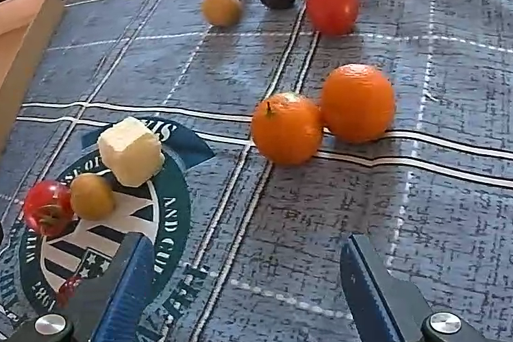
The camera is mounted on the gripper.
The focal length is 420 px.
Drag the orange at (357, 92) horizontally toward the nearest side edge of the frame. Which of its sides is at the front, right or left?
Right.
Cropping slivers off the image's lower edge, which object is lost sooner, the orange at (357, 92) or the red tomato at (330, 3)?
The orange.
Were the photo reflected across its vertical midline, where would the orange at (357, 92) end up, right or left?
Left.
